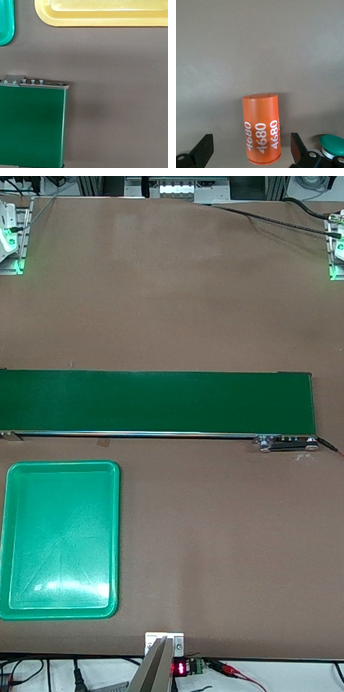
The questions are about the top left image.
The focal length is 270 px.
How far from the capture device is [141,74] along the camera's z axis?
1.679ft

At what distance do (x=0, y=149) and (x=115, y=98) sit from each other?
233mm

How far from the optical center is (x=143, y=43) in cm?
49.7

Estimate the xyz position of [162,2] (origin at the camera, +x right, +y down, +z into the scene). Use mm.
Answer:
(136, -141, 478)

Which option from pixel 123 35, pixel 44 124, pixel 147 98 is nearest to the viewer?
pixel 44 124

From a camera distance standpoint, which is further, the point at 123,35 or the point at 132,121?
the point at 132,121

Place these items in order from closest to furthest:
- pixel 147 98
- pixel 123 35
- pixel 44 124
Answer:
1. pixel 44 124
2. pixel 123 35
3. pixel 147 98

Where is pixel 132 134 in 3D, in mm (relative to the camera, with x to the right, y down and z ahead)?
(95, 102, 543)

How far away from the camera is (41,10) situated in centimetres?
45.2

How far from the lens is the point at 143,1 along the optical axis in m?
0.476

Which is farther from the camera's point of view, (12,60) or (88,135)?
(88,135)

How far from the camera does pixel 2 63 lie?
1.643ft

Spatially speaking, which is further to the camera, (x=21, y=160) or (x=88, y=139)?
(x=88, y=139)

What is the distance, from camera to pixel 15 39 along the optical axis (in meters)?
0.490

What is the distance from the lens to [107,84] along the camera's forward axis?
51.5 cm

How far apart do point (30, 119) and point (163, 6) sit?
0.302 meters

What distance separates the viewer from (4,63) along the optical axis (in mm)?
501

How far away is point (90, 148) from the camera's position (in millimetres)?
549

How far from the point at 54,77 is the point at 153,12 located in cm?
21.0

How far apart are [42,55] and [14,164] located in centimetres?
20.6

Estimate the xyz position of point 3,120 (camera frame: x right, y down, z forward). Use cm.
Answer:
(-13.9, 6.2, 45.5)

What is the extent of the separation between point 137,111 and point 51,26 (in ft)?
0.757
